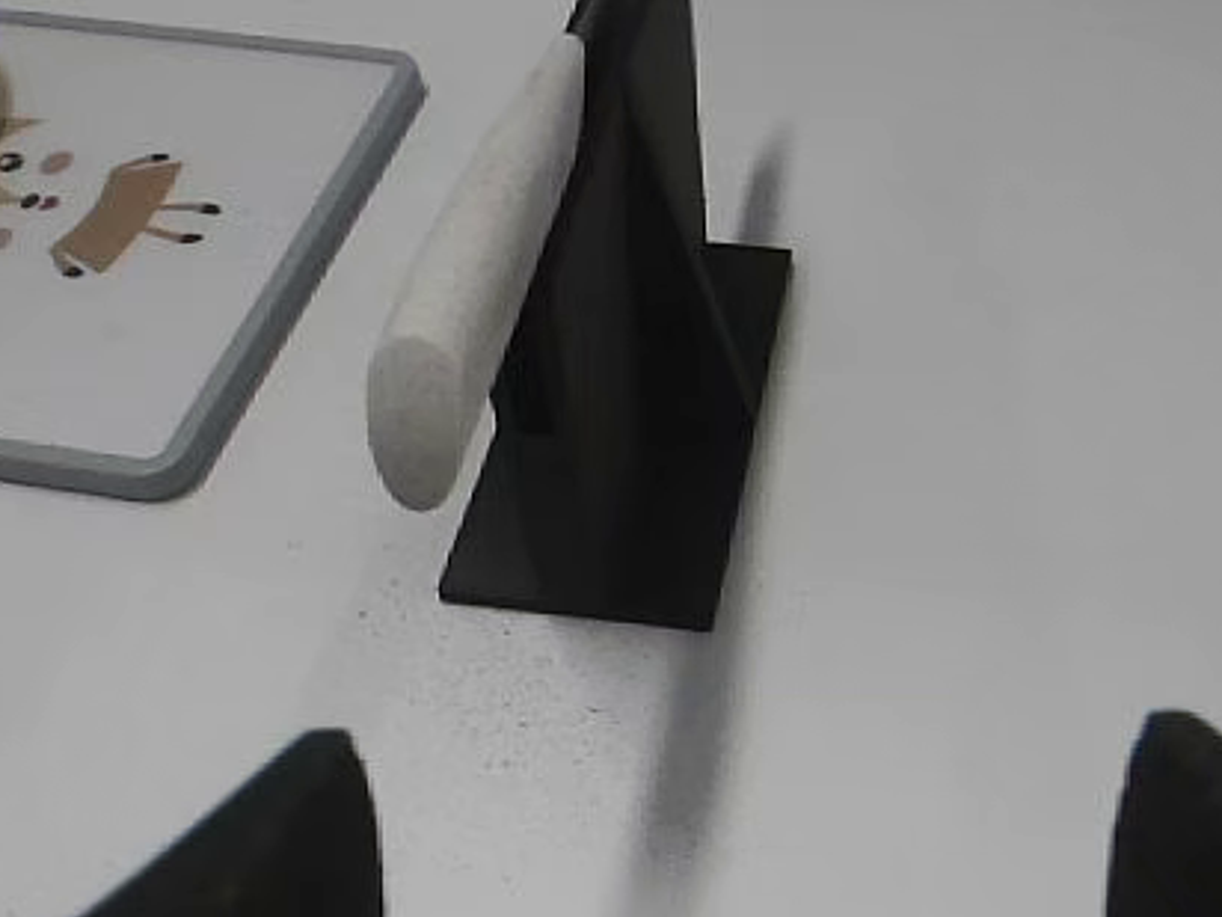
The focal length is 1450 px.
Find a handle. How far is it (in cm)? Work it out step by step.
Pixel: (470, 259)
Opposite edges: (422, 246), (525, 285)
Apparent size = sqrt((525 - 422)^2 + (285 - 246)^2) = 110 px
Actual size ≈ 2.1 cm
Distance from the camera = focal length * actual size / apparent size = 1450 * 2.1 / 110 = 27.7 cm
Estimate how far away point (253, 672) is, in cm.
39.5
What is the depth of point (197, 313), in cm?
47.5
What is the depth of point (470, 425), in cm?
26.8
